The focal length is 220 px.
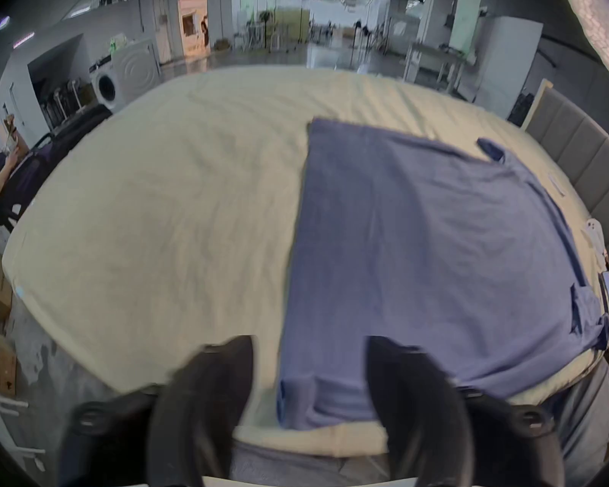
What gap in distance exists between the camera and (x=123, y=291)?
0.189m

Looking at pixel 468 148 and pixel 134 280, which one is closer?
pixel 134 280

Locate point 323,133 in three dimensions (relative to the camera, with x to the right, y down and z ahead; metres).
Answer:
(0.033, -0.196, 0.354)

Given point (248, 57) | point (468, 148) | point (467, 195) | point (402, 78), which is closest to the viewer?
point (467, 195)

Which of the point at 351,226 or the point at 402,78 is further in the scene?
the point at 402,78

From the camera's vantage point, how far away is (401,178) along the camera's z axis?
0.293m

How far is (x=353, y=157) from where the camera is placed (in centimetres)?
31.5

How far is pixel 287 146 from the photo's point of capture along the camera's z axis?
33.0 cm

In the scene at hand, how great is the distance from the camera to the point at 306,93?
1.625ft

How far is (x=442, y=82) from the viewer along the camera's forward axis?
3.013 m

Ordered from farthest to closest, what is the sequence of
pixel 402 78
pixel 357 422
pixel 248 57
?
pixel 248 57
pixel 402 78
pixel 357 422

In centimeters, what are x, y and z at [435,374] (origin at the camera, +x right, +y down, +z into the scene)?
(4.9, 4.9, 6.2)

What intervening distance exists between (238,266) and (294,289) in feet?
0.204

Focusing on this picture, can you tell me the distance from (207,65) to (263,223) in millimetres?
5112

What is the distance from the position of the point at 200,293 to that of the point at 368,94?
0.658m

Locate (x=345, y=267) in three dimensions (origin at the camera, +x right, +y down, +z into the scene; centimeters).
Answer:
(4.1, 2.4, 21.3)

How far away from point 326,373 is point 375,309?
7.3cm

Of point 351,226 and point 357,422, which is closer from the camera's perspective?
point 357,422

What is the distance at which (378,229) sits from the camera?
0.239 meters

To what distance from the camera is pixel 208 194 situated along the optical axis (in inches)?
10.50

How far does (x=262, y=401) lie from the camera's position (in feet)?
0.480

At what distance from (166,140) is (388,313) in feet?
1.599

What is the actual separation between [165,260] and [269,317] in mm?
137
